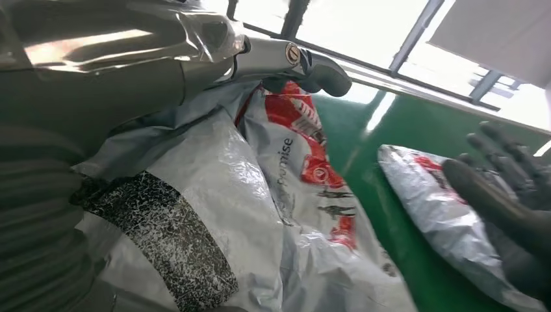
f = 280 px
lens-to-pixel <385, 69> distance ... 2.95 m
lens-to-pixel <377, 66> distance ... 2.93 m
range pixel <377, 66> to pixel <385, 69> ... 0.09 m
